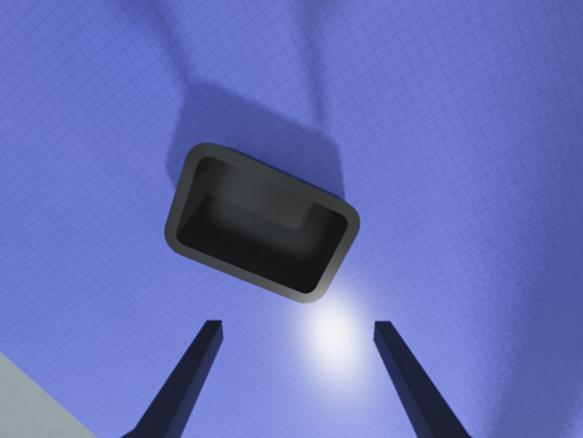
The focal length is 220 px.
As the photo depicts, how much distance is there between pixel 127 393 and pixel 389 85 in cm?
37.0

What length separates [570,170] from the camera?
16.2 cm

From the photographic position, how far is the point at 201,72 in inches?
5.94

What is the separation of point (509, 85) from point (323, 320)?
22.7 centimetres

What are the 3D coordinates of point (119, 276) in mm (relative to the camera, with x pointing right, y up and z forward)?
(-152, -50, 191)

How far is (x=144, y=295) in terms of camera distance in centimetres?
19.5

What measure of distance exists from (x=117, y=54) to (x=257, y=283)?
185 mm

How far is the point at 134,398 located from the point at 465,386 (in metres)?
0.337

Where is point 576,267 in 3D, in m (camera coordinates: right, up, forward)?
(0.238, -0.041, 0.180)

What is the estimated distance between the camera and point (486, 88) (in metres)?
0.150

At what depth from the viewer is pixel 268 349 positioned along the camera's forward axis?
20.7 centimetres

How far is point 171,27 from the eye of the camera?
145 mm

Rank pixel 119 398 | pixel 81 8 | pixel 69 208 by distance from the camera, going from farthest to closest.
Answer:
1. pixel 119 398
2. pixel 69 208
3. pixel 81 8

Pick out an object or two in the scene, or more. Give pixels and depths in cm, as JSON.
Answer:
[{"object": "tray", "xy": [259, 223], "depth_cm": 17.3}]

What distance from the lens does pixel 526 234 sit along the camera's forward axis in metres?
0.174

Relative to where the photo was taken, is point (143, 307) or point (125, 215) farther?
point (143, 307)

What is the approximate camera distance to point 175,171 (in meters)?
0.168
